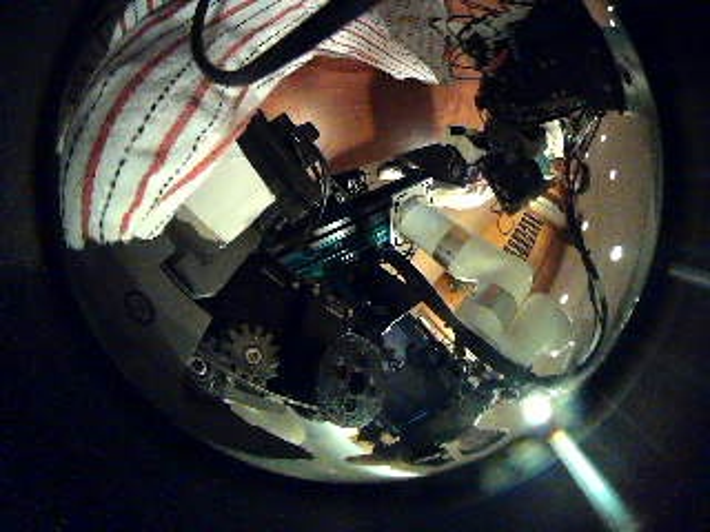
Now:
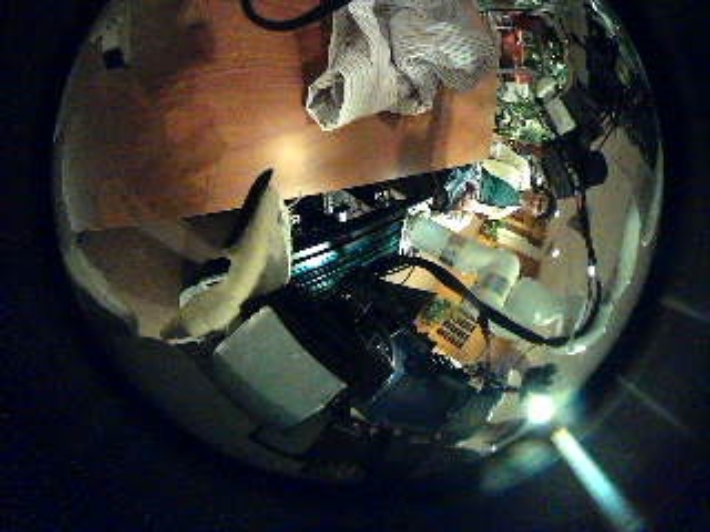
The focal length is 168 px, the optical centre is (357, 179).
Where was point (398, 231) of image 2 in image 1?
[384, 222]
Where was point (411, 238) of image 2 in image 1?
[401, 230]
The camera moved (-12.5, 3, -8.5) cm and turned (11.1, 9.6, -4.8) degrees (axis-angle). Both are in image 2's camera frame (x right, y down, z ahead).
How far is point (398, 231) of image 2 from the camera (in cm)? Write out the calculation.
Same point in image 1: (384, 222)
Lens distortion: small
With the camera's turn undone = (384, 222) rotated by (-11.1, -9.6, 4.8) degrees = (351, 259)
Parallax in x = 351 − 398 = -47 px
Pixels from centre = 351 − 357 = -6 px
Depth = (focal length × move right − pixels from centre × move ahead) ÷ parallax = (168 × (-12.5) − (-6) × (-8.5)) ÷ (-47) = (-2100 − 51) ÷ (-47) = -2151 ÷ (-47) = 45.8 cm
